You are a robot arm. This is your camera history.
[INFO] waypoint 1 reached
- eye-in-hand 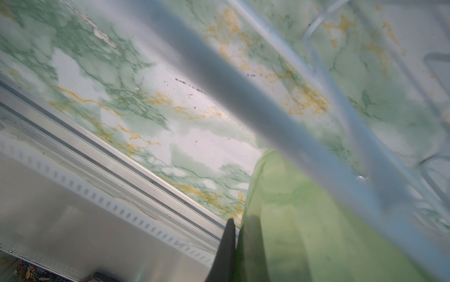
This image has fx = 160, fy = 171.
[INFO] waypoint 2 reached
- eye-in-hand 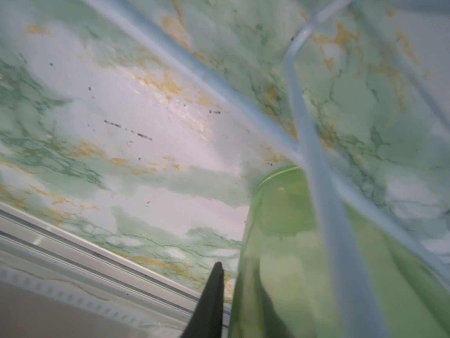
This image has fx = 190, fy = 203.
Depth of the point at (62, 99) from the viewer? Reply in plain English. As far as I can tell, the point at (62, 99) is 0.108 m from the camera.
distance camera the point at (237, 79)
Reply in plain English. Along the camera's viewing axis, the point at (237, 79) is 0.092 m out.
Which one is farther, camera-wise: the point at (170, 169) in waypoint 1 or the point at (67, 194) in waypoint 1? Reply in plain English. Of the two, the point at (170, 169) in waypoint 1 and the point at (67, 194) in waypoint 1, the farther is the point at (67, 194) in waypoint 1.
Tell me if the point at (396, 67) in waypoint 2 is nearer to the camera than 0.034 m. no
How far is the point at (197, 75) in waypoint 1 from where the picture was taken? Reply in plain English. The point at (197, 75) in waypoint 1 lies at roughly 0.130 m from the camera.
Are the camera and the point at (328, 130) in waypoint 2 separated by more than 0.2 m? no
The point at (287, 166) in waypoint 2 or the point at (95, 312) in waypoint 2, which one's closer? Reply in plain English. Checking the point at (95, 312) in waypoint 2 against the point at (287, 166) in waypoint 2, the one with less depth is the point at (287, 166) in waypoint 2.
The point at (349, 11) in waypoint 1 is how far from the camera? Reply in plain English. The point at (349, 11) in waypoint 1 has a depth from the camera of 0.098 m.
